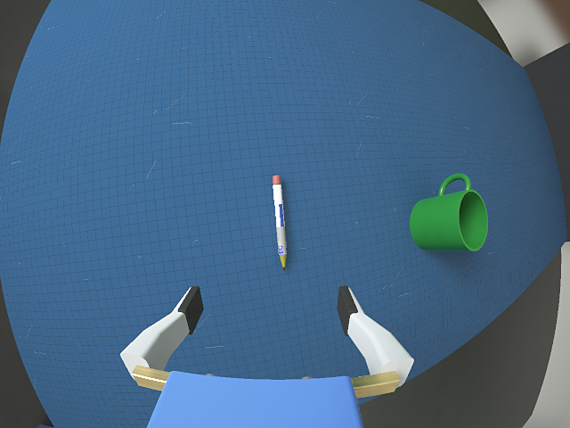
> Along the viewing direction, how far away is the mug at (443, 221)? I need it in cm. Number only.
28.2
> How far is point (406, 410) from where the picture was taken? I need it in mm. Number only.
1151
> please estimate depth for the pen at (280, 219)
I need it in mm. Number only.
289
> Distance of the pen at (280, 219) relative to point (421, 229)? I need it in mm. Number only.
206
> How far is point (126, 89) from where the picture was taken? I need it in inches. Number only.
10.3
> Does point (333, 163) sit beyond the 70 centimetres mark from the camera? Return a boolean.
false
